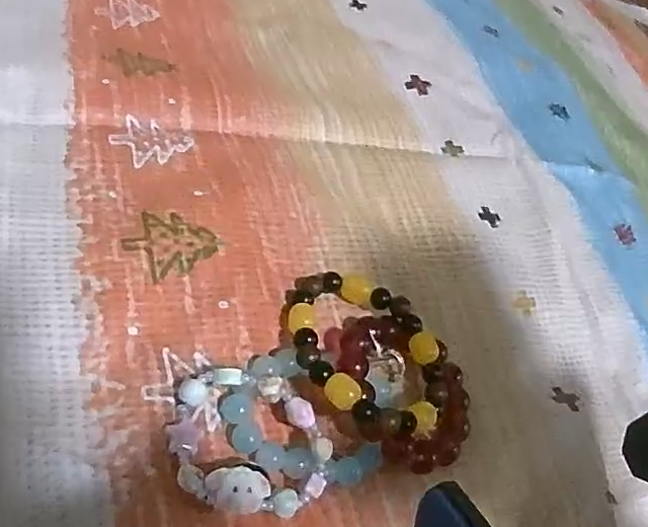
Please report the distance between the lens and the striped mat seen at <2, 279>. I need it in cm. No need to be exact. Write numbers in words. twenty-two centimetres
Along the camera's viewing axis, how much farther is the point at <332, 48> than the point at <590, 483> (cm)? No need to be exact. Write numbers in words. fifteen centimetres
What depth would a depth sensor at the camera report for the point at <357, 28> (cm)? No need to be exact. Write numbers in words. forty-six centimetres
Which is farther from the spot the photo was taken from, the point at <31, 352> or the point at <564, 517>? the point at <564, 517>
